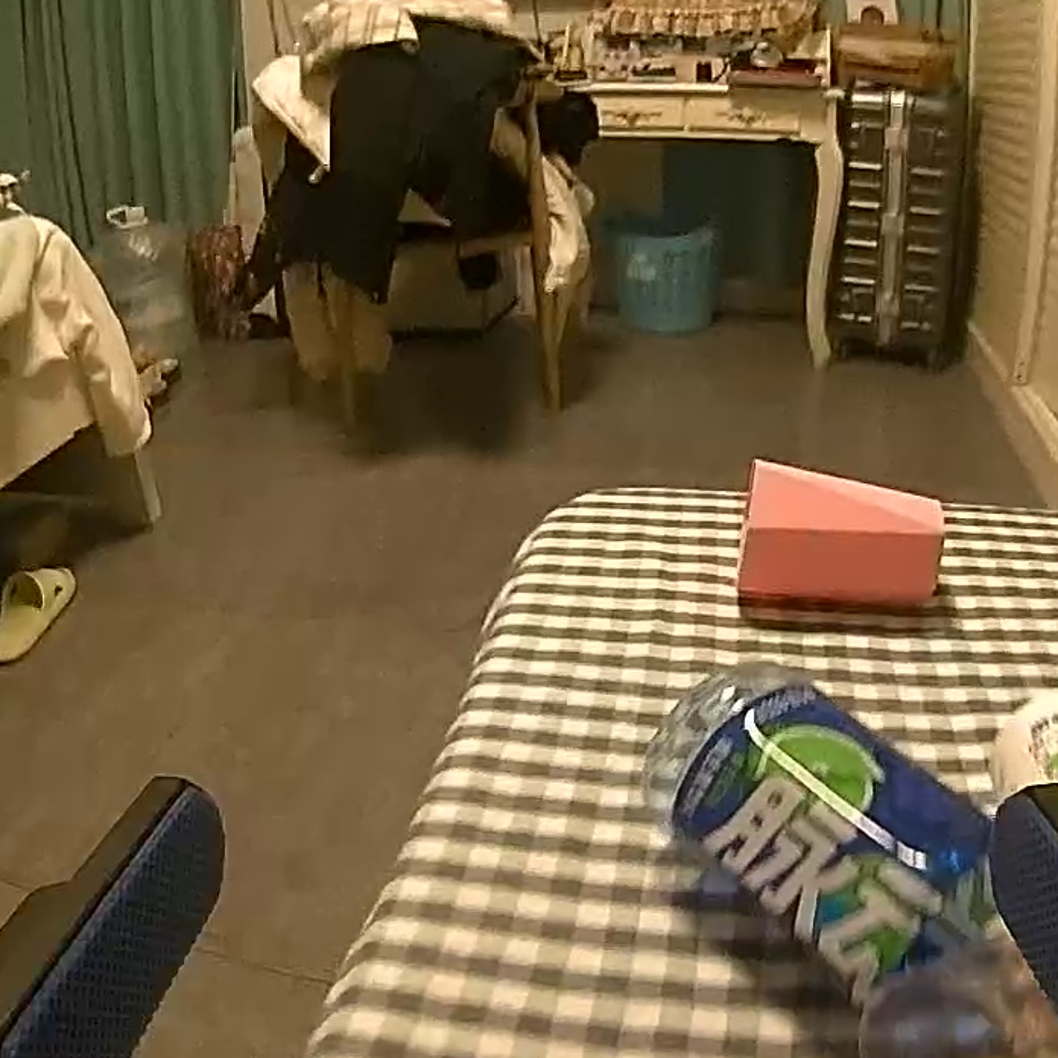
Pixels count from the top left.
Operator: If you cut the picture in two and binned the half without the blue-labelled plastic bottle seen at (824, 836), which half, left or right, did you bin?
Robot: left
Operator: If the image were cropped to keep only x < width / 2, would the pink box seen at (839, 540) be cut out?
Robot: yes
